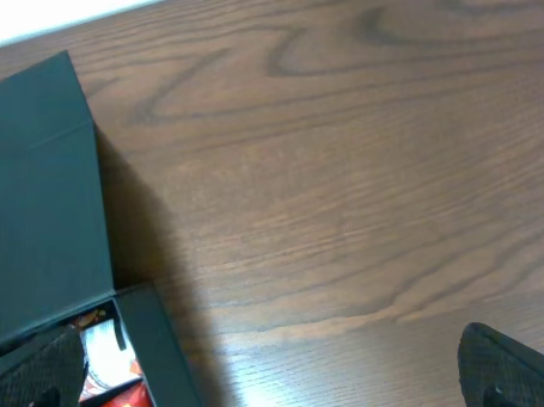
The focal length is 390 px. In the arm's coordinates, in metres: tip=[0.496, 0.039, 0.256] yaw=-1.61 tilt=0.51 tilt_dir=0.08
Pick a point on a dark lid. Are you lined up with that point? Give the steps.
Dark lid: pixel (4, 267)
Going straight down, the gripper lands at: (286, 274)
Error right in the picture ≈ -0.236 m
Error up in the picture ≈ 0.006 m
Picture right, in the arm's axes = (cos(yaw), sin(yaw)) = (cos(-1.61), sin(-1.61)) = (-0.039, -0.999)
Picture up, in the arm's axes = (-sin(yaw), cos(yaw)) = (0.999, -0.039)
Move = error right × picture right + error up × picture up = -0.236 × (-0.039, -0.999) + 0.006 × (0.999, -0.039) = (0.015, 0.236) m
New position = tip + move = (0.496, 0.039) + (0.015, 0.236) = (0.511, 0.275) m
Distance to move = √(0.015² + 0.236²) = 0.236 m
Lined up (within 0.02 m)? 0.236 ≥ 0.02, so no
